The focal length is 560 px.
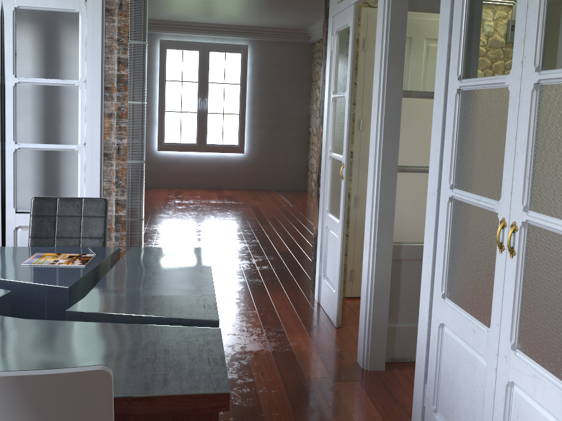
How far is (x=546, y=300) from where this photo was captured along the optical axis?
1694 millimetres

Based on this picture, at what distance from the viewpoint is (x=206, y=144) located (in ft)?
33.6

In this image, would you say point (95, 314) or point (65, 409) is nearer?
point (65, 409)

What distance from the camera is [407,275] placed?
338cm

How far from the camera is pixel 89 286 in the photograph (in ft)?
9.03

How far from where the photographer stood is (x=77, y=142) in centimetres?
408

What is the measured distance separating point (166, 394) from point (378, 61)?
215 cm

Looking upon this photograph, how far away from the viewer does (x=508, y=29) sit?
186 centimetres

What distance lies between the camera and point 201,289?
2532mm

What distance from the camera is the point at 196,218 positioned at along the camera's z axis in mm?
7622

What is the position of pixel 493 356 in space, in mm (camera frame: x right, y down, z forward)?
(721, 495, 1959)

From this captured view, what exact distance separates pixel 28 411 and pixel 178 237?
5.32 meters

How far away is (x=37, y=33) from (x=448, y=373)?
3444 mm

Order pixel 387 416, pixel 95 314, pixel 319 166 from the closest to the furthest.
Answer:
pixel 95 314
pixel 387 416
pixel 319 166

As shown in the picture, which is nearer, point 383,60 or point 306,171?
point 383,60

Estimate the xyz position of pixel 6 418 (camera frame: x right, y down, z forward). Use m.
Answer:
(-0.56, 0.42, 1.18)

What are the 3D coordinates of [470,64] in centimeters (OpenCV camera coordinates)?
(72, -56, 212)

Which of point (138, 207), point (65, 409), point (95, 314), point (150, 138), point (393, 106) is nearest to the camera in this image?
point (65, 409)

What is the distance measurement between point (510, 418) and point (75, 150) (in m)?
3.01

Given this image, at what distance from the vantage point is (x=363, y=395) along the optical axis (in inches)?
120

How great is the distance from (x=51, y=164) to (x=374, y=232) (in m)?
2.41

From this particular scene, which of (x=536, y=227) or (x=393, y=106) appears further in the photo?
(x=393, y=106)

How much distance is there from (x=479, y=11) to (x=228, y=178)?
8658 millimetres
